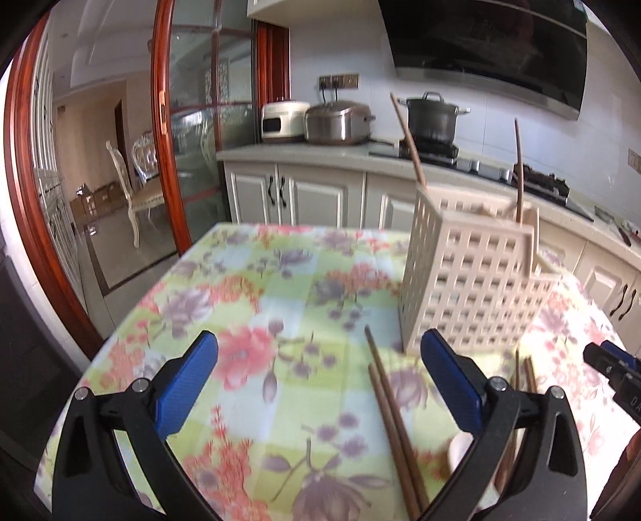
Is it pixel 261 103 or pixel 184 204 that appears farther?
pixel 261 103

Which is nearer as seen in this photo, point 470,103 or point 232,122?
point 470,103

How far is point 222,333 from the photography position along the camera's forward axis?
0.254m

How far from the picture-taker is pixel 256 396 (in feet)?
0.627

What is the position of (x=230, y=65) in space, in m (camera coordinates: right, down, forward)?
(-0.526, -1.176, 1.044)

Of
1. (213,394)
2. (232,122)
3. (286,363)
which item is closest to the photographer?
(213,394)

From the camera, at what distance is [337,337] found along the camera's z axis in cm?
25.2

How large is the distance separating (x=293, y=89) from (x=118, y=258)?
219.4 centimetres

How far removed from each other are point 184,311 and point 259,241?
0.197m

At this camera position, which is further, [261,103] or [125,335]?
[261,103]

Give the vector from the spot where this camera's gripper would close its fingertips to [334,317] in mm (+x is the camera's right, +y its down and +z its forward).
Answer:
(18, 26, 147)

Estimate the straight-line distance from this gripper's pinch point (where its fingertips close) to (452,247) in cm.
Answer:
10.8

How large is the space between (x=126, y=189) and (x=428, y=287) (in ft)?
8.386

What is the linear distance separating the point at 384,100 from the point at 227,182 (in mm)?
929

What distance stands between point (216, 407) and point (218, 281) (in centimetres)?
19.4

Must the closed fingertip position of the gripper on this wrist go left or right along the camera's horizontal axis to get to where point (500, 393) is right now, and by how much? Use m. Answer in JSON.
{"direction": "right", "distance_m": 0.058}

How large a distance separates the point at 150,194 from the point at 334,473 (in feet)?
8.497

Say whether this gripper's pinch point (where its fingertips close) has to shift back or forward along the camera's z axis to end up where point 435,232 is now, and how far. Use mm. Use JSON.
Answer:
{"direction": "forward", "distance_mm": 30}

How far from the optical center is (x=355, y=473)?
133 mm

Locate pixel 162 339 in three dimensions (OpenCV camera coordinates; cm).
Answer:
(-18.3, 8.8, 23.8)

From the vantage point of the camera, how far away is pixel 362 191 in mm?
780

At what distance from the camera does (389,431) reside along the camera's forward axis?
0.160 m

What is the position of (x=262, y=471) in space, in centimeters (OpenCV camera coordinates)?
(-4.2, 15.5, 13.3)

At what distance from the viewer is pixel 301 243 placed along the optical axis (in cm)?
42.7

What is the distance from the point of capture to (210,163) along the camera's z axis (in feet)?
4.102

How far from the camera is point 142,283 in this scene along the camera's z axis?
5.017 ft

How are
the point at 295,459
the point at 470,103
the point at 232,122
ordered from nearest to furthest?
the point at 295,459, the point at 470,103, the point at 232,122
